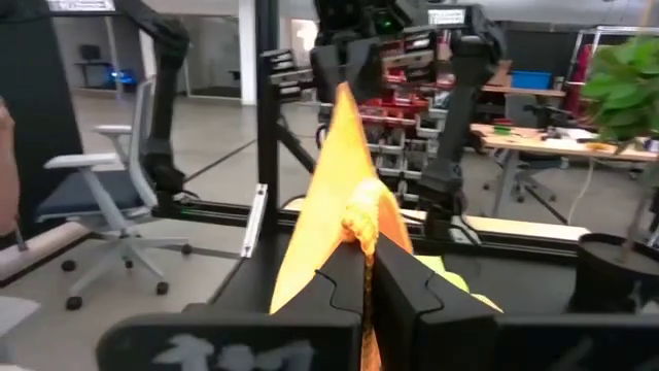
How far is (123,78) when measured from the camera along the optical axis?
466.5 cm

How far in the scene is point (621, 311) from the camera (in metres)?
0.49

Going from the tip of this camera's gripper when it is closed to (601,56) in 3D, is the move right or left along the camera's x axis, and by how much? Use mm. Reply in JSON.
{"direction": "right", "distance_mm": 356}

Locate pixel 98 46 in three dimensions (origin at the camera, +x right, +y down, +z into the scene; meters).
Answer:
(-3.137, -1.891, 4.467)

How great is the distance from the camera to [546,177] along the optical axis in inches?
139.46

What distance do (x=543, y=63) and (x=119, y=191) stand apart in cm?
420.7

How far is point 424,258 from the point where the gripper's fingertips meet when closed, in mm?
575

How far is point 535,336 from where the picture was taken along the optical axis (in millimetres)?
36

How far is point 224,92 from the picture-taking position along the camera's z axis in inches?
214.31

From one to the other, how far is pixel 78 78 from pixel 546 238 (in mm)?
5616

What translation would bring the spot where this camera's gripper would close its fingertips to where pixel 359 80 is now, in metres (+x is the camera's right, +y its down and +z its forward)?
(0.018, -0.124, 0.222)

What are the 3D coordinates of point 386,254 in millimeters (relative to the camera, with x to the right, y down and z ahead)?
(14, 17, 86)

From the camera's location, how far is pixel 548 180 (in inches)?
136.80

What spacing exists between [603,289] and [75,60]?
5.73 metres

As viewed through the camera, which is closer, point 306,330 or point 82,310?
point 306,330

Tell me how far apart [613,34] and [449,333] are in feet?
16.40

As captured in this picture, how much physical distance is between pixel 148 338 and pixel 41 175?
2.78 metres

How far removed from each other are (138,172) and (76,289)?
668mm

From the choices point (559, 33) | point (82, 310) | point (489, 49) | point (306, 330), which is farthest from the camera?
point (559, 33)

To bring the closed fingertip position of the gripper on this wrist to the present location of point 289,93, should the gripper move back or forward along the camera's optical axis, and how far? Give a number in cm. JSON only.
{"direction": "forward", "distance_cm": 28.4}

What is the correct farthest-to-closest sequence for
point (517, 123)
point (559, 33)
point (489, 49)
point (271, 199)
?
point (559, 33) > point (517, 123) > point (271, 199) > point (489, 49)

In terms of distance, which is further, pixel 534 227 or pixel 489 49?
pixel 534 227

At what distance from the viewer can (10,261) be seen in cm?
192.6

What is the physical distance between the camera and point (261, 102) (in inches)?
24.77

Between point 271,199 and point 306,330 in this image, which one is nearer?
point 306,330

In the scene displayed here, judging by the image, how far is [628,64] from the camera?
402 millimetres

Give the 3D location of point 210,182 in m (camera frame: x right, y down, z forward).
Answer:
(-1.091, -0.037, 3.037)
